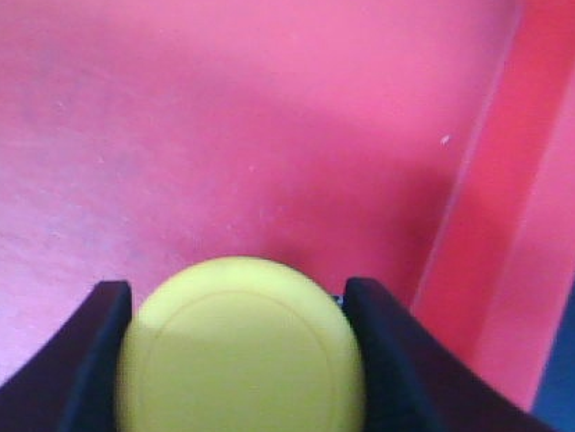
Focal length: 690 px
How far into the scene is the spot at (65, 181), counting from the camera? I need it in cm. 19.3 cm.
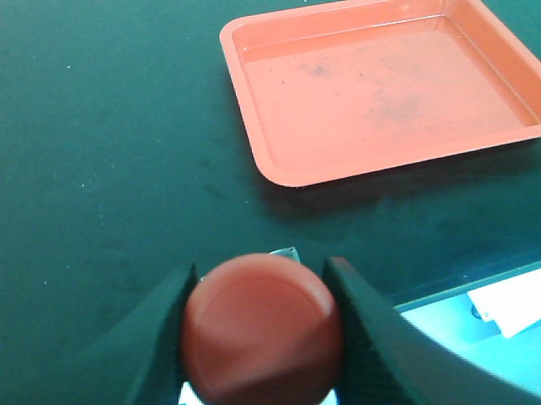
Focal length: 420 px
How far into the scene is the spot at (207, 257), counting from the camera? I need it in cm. 36.9 cm.
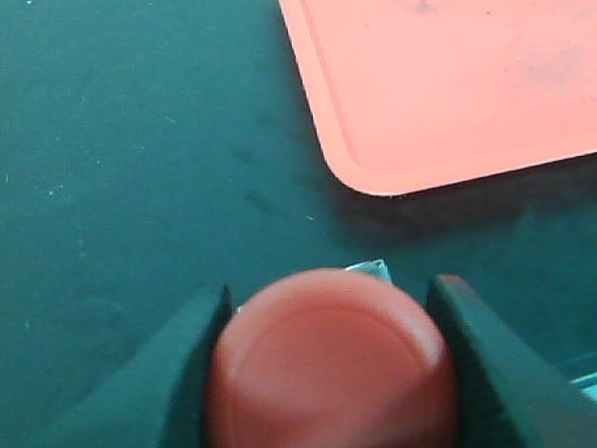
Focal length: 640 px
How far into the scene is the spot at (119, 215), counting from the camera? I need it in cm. 40.5 cm.
